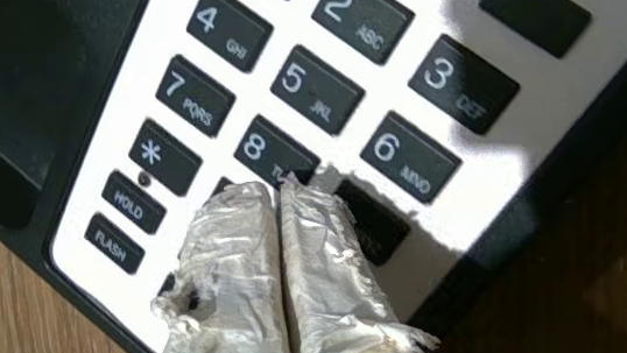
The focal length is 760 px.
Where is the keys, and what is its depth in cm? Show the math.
Pixel: (316, 86)
Edge pixels: (282, 67), (350, 114)
Apparent size = sqrt((350 - 282)**2 + (114 - 67)**2) = 83 px
Physical size ~ 1.4 cm
Depth = focal length * physical size / apparent size = 760 * 1.4 / 83 = 12.8 cm
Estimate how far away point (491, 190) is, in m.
0.12
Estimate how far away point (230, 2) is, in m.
0.13
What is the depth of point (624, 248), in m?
0.15
